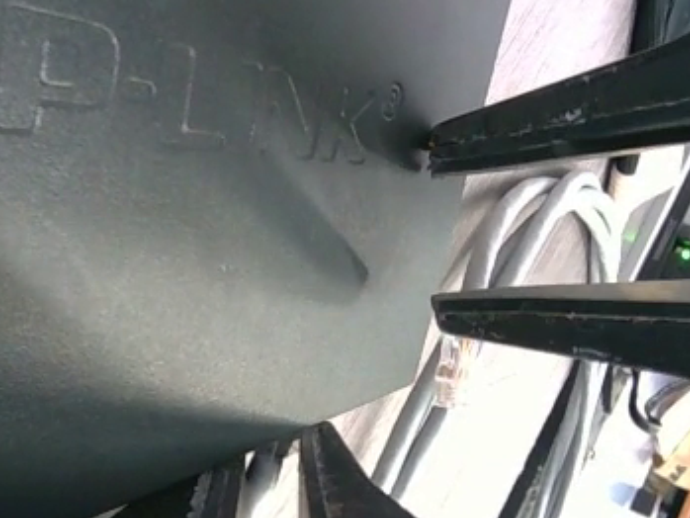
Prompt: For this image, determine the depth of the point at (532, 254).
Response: 9.4 inches

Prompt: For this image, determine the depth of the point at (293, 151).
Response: 4.0 inches

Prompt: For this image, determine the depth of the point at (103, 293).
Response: 3.2 inches

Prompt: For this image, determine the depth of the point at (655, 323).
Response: 4.1 inches

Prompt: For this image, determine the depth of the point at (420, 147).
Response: 5.3 inches

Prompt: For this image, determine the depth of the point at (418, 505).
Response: 10.6 inches

